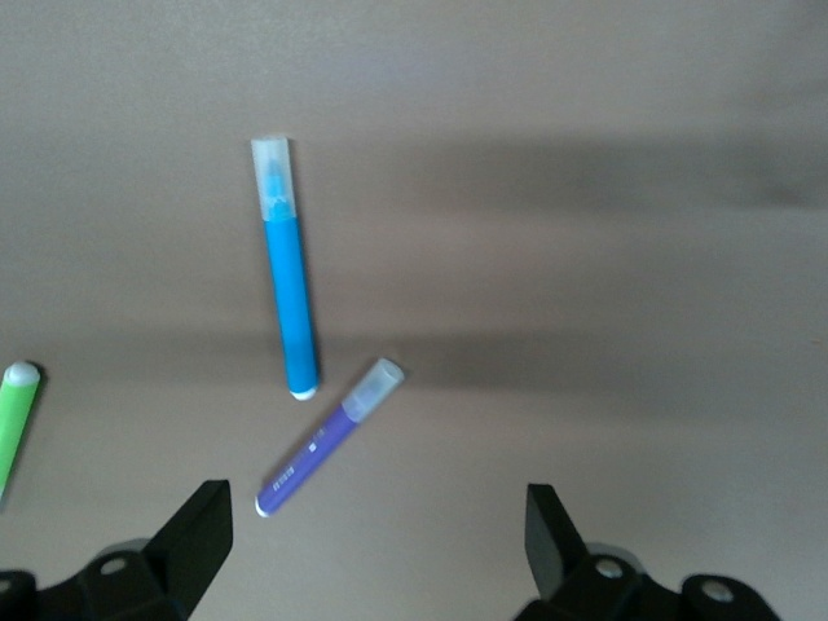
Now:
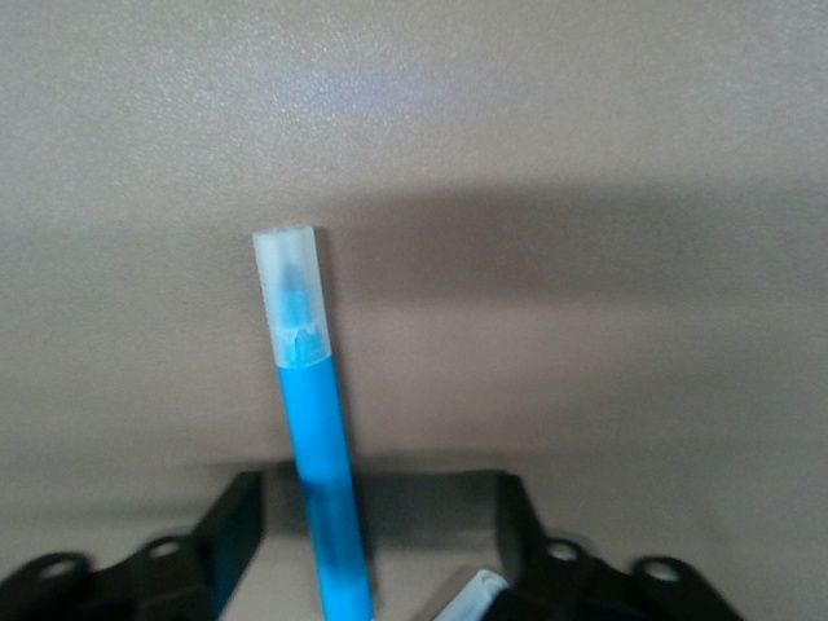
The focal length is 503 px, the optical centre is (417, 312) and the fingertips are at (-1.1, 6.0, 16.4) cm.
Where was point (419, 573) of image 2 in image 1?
[348, 367]
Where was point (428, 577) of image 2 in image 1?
[353, 367]
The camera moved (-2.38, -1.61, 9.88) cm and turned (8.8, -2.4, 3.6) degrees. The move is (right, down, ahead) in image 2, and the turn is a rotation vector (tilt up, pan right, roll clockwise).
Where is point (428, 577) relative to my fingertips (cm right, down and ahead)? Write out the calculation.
Match in image 1: (353, 367)
Lens distortion: small
Without the rotation = (353, 367) rotated by (-8.8, 2.4, -3.6) degrees = (379, 450)
Shift in y = 450 - 577 = -127 px
Pixels from centre = 450 - 312 = 138 px
Depth = (focal length * move down - pixels from centre * move ahead) / shift = (503 * (-1.61) - 138 * 9.88) / (-127) = (-809.83 - 1363.44) / (-127) = -2173.27 / (-127) = 17.1 cm
Right of the camera = (x - centre x) * depth / focal length = (428 - 417) * 17.1 / 503 = 0.4 cm
Down from the camera = (y - centre y) * depth / focal length = (577 - 312) * 17.1 / 503 = 9.0 cm
From the fingertips = (right, down, depth) - fingertips = (0.4, 9.0, 17.1) - (-1.1, 6.0, 16.4) = (1.5, 3.0, 0.7) cm
Between the fingers? no
